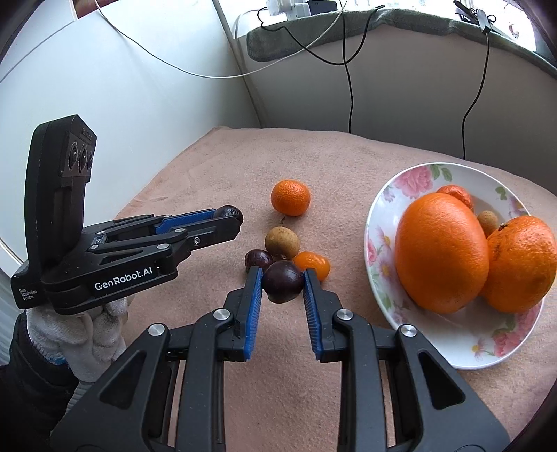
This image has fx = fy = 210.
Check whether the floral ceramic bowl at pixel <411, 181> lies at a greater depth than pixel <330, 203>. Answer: No
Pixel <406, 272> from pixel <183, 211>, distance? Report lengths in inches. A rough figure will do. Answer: 10 inches
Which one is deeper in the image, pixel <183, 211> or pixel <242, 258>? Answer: Pixel <183, 211>
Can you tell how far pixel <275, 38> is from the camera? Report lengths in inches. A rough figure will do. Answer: 13 inches
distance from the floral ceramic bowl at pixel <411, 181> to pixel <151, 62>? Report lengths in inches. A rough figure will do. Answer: 18 inches
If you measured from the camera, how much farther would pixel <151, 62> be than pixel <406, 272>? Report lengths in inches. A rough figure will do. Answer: 6 inches
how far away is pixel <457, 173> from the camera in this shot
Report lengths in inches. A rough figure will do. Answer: 6 inches
